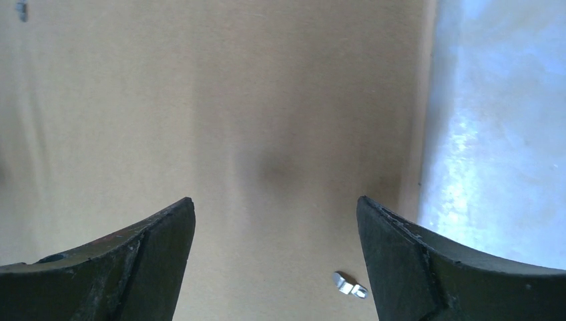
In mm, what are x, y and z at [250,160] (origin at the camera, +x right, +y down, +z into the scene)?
(-22, -2, 198)

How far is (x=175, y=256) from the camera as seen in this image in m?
0.119

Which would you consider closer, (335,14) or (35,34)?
(335,14)

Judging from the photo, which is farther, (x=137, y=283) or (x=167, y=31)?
(x=167, y=31)

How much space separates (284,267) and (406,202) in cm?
9.7

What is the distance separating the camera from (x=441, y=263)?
0.072 metres

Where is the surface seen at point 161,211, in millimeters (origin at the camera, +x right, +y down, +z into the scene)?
(-50, 20, 117)

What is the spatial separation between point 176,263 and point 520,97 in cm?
17.6

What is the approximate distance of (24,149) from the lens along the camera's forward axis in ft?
0.958

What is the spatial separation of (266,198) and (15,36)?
0.906 ft

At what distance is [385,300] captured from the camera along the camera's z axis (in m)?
0.109

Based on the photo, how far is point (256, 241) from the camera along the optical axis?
0.211m

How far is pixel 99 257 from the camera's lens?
0.073m

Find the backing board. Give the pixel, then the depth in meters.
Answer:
(267, 100), 0.185 meters

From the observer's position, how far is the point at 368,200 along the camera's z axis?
0.136 meters

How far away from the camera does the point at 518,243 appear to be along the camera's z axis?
0.495 ft

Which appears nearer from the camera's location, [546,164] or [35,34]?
[546,164]

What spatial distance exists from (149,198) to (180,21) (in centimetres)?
14.0
